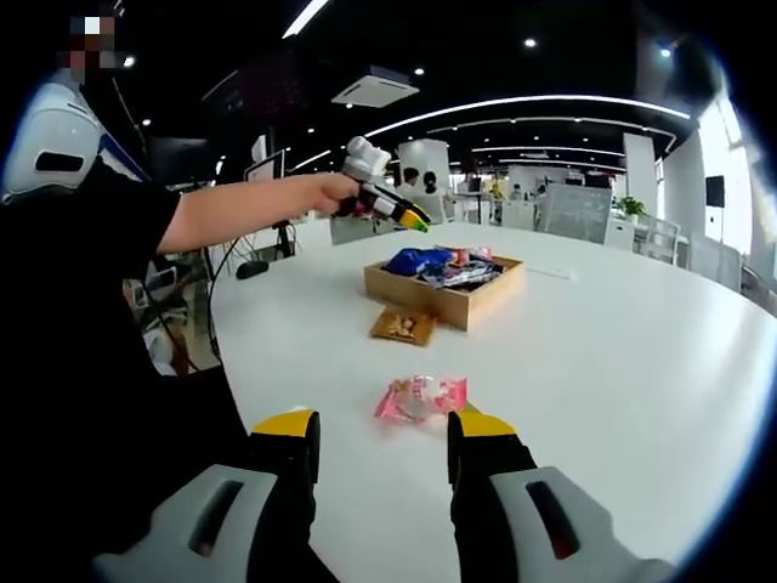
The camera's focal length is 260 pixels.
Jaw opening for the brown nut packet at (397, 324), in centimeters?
7.1 cm.
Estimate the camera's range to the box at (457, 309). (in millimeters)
299 mm.
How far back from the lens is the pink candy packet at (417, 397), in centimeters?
17.6 cm.
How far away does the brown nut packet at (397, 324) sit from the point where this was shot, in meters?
0.310 m.
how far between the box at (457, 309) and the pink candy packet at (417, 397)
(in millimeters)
151 mm.
